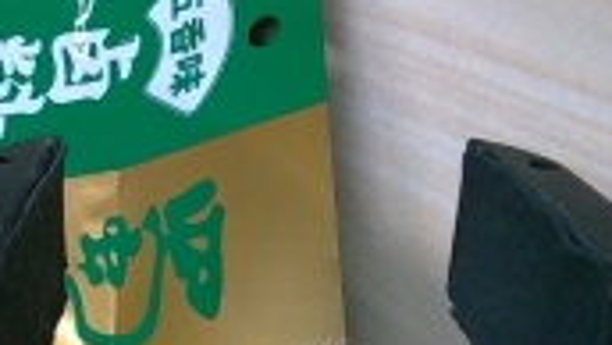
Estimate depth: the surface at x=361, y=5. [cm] 18.1 centimeters
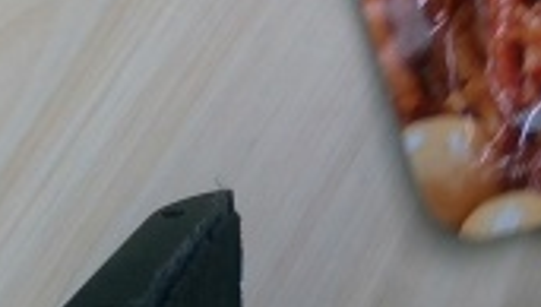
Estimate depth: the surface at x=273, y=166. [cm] 15.5 centimeters
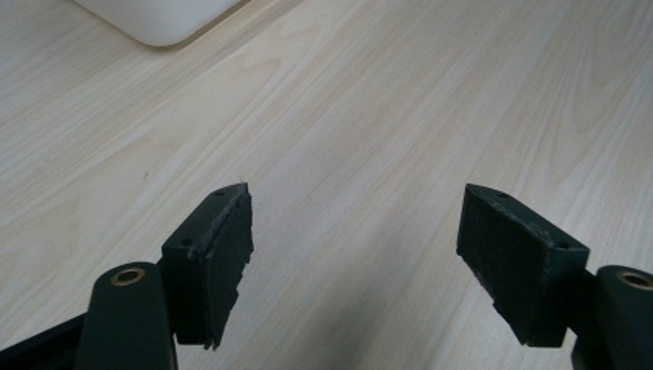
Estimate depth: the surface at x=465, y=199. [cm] 10.2 centimeters
